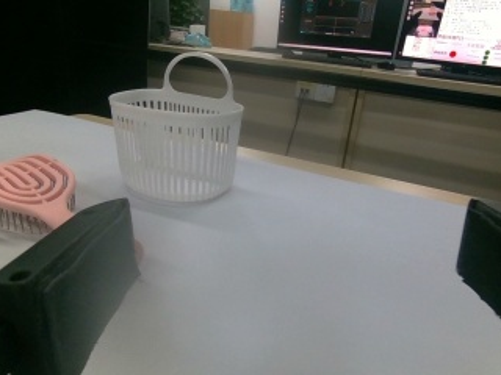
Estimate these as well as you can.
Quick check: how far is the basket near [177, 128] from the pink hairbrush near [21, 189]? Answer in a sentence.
They're about 139 millimeters apart.
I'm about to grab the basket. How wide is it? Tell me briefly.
The basket: about 125 millimeters.
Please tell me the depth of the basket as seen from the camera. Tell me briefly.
309 millimeters or so.
